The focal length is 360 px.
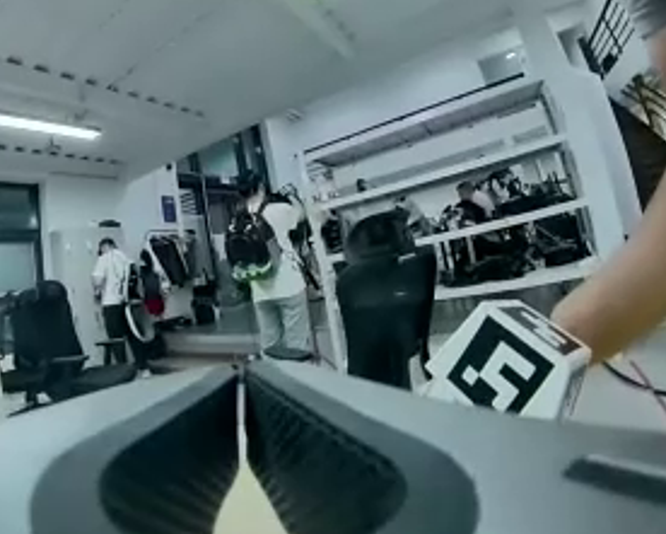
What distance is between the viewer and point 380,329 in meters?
1.278

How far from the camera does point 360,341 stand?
1.254 m

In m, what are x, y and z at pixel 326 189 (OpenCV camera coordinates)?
(-0.038, -0.634, 2.997)

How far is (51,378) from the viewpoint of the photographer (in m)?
1.848

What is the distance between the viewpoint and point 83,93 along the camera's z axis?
7.977 ft

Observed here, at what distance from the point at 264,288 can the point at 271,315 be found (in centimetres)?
23.2

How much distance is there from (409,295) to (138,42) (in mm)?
2582

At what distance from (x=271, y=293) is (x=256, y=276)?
0.158 m

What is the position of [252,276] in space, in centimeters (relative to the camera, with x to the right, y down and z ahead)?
(-53.7, 7.5, 244.0)

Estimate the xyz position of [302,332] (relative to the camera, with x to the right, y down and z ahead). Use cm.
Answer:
(-20.9, 47.6, 269.7)

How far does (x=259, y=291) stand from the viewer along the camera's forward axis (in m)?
2.503

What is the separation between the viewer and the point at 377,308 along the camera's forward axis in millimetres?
1255

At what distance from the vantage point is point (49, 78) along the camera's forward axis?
209.7 centimetres

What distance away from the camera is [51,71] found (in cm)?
205.8

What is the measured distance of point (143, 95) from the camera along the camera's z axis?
294.0 centimetres
